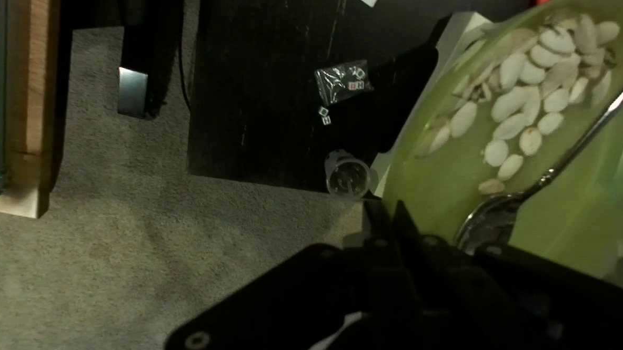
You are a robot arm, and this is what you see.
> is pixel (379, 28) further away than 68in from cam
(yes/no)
no
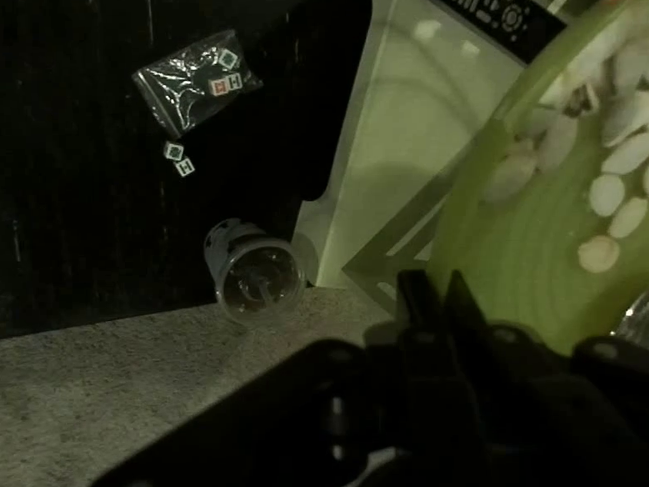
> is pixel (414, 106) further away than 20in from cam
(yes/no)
yes
